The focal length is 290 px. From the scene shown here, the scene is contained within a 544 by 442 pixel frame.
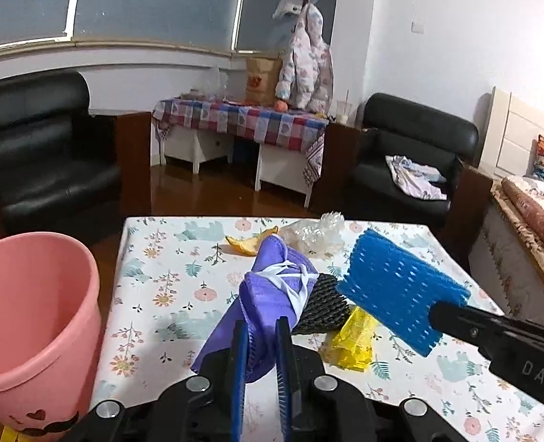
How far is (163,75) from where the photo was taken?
75.19 inches

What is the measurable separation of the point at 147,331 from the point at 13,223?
2.980 feet

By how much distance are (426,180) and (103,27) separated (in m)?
2.107

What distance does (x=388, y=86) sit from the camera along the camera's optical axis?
6.081 ft

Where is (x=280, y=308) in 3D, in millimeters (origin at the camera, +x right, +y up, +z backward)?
(4, -43, -140)

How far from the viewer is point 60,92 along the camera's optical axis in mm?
1139

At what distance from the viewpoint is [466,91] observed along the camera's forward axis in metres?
1.578

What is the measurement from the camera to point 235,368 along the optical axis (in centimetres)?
8.0

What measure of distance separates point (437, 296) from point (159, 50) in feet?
7.336

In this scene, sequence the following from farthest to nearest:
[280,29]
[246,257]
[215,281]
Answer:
[280,29], [246,257], [215,281]

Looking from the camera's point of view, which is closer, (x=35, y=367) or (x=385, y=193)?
(x=35, y=367)

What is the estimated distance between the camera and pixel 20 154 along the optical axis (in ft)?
3.163

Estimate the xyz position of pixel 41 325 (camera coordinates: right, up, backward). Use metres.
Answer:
(-0.323, -0.137, -0.296)

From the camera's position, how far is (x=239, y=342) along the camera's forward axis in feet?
0.314

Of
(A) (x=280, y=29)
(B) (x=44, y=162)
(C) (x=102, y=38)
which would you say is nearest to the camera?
(B) (x=44, y=162)

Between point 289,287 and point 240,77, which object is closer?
point 289,287

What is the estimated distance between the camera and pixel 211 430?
0.057 meters

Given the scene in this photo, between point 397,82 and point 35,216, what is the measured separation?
2235 millimetres

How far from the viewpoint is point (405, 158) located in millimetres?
1483

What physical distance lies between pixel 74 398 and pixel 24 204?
0.906 meters

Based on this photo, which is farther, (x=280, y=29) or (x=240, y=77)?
(x=240, y=77)

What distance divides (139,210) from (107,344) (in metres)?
1.197

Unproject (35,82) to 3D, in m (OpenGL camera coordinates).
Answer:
(-1.197, 0.766, -1.022)
